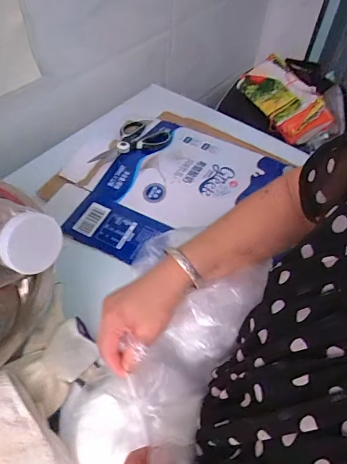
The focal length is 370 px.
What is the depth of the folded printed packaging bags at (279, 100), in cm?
107.6
